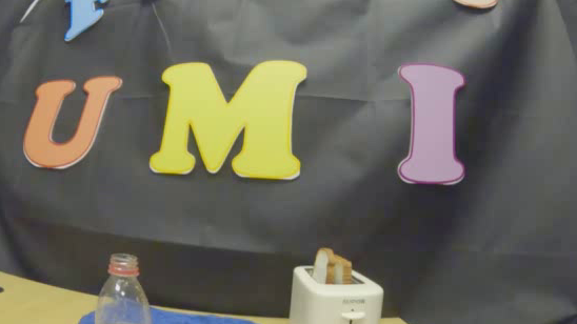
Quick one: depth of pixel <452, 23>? About 29 inches.
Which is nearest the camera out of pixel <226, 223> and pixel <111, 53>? Pixel <226, 223>.
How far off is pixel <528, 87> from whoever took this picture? About 26 inches.
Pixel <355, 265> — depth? About 27 inches.
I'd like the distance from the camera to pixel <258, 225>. About 28 inches.
